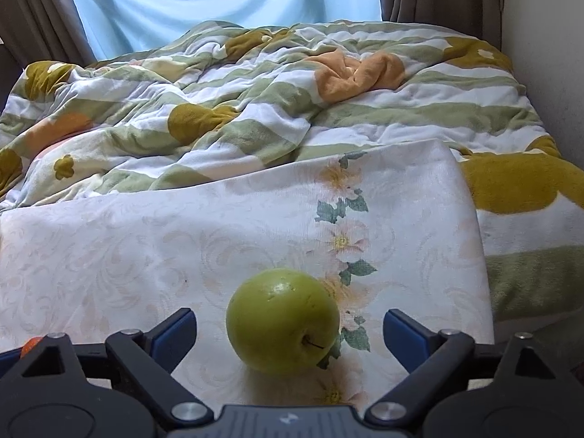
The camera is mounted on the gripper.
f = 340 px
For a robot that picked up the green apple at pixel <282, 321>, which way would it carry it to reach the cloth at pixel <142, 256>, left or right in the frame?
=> left
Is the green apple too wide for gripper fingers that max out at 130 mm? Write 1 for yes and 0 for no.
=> 0
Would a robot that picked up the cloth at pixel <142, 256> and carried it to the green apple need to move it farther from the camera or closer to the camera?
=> closer
